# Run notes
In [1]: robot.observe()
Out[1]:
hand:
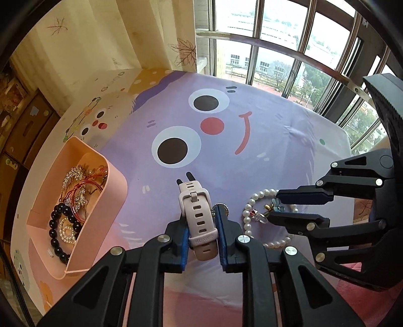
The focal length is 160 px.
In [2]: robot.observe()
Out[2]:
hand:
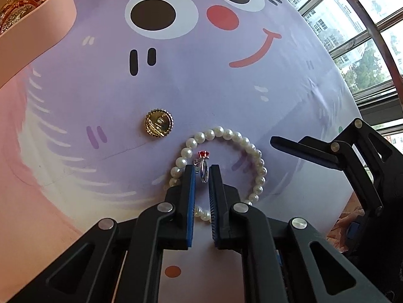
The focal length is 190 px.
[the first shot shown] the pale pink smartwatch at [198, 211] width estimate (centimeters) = 1.7
